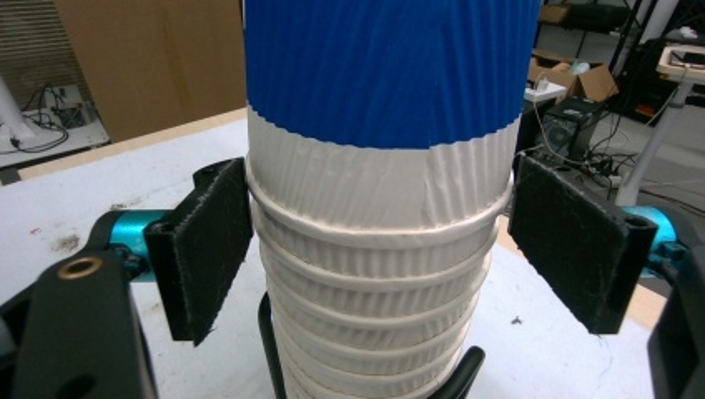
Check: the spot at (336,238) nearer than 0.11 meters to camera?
yes
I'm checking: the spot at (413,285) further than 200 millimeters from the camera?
no
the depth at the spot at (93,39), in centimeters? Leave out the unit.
147.9
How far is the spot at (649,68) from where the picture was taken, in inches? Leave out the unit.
88.1
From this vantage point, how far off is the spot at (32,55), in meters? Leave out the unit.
1.891
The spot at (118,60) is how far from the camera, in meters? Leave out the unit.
1.558
